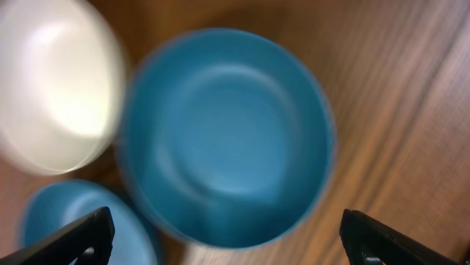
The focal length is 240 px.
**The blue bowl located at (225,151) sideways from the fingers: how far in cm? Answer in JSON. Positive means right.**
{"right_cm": -0.9}

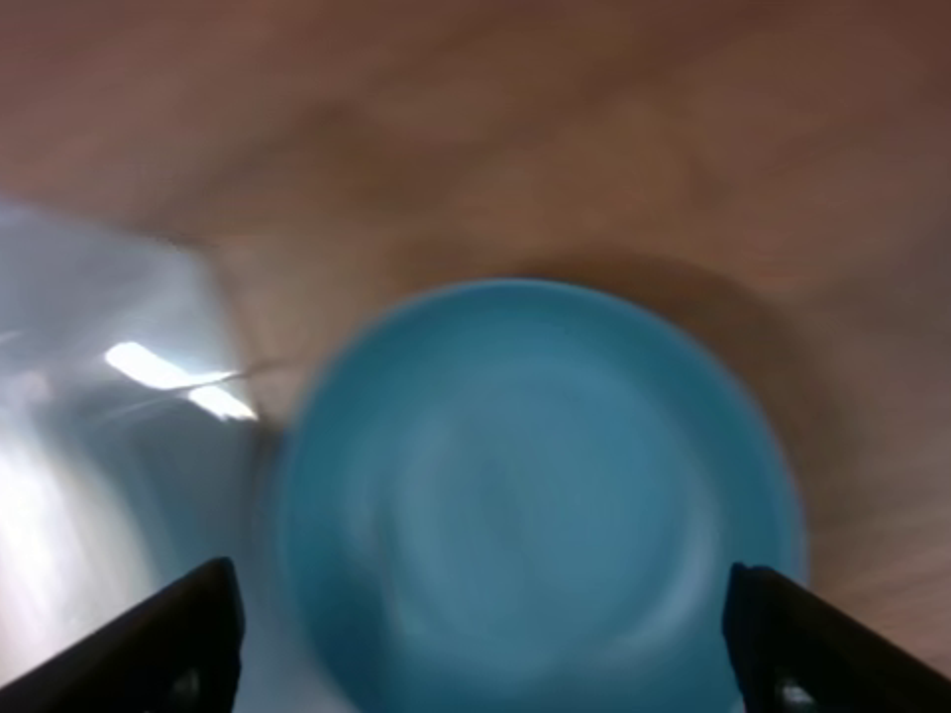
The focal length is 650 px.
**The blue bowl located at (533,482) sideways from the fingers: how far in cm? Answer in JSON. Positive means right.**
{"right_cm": 1.4}

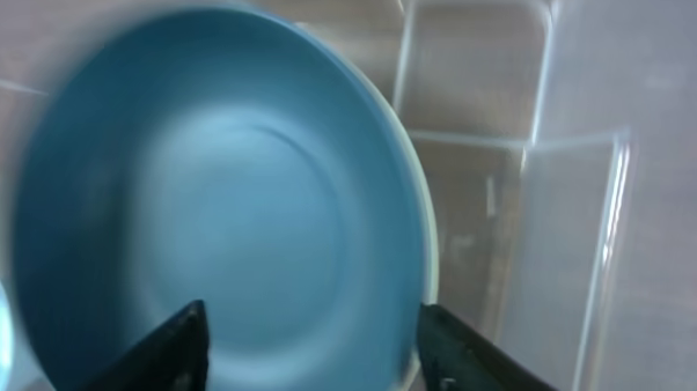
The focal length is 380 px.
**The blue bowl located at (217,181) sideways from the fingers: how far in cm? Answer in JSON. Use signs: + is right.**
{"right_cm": -5.6}

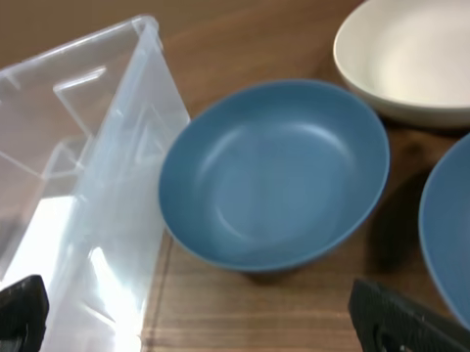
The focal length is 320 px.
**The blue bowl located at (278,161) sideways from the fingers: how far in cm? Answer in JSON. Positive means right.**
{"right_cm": 7.2}

